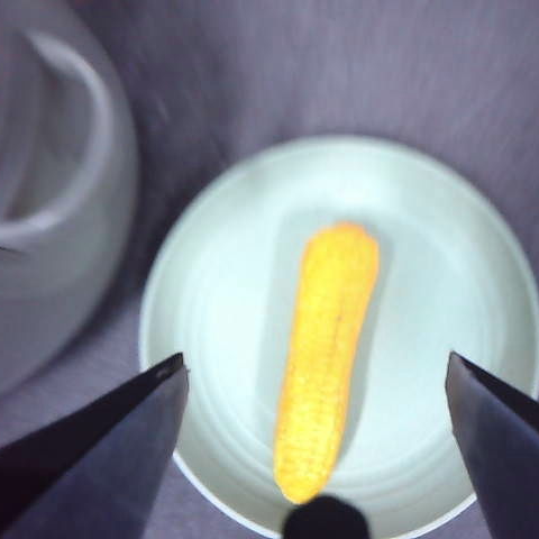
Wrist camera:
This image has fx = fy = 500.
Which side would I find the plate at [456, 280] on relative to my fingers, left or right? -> Right.
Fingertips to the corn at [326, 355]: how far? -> ~10.6 centimetres.
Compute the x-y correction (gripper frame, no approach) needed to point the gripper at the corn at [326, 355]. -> Right 0.4 centimetres; down 5.2 centimetres.
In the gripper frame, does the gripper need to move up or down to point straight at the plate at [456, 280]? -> Down.
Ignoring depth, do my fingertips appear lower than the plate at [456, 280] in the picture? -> Yes.
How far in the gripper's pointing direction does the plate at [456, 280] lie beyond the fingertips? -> ~13.9 centimetres.
